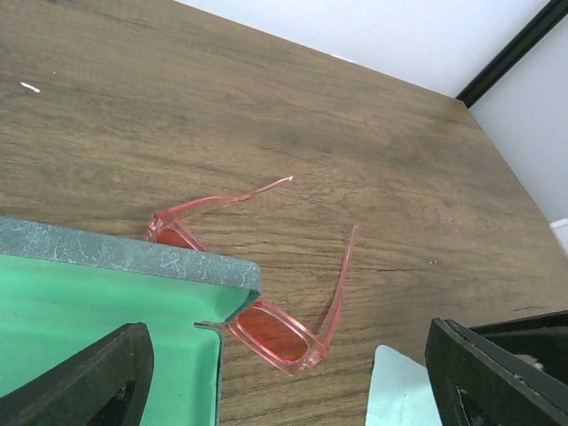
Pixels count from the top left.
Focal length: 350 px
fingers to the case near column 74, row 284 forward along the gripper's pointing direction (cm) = 6
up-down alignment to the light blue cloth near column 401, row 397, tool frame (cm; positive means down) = +17
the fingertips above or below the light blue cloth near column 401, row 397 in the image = above
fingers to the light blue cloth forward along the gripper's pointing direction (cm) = 11
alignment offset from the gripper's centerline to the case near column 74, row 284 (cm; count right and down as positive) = [-10, +3]
